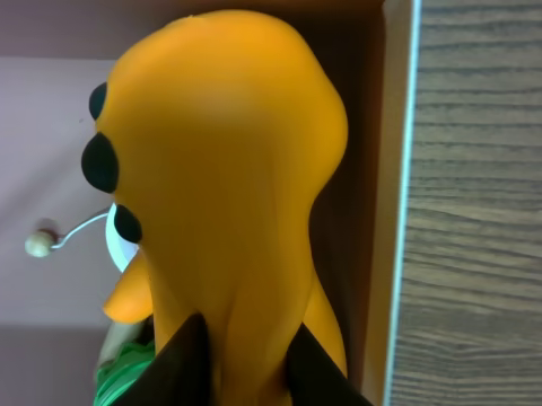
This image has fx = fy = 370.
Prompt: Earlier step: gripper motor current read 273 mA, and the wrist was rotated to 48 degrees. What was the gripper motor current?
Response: 273 mA

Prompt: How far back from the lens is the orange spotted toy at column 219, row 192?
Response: 7.5 cm.

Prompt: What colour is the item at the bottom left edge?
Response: Green

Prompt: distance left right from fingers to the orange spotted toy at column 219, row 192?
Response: 0.4 cm to the left.

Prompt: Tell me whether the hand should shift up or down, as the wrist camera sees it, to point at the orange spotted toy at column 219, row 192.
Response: Up.

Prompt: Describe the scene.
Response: A smooth orange object with dark spots along one side fills the middle of the view, with dark gripper fingers at the bottom edge. It is over a box-like container that also holds a green item and a thin wire with a small round bead on its end. A wood-grained surface lies to the right.

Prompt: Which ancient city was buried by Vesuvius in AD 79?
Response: Pompeii was buried by the eruption of Vesuvius in AD 79.

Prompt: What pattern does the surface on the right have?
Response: Wavy wood grain

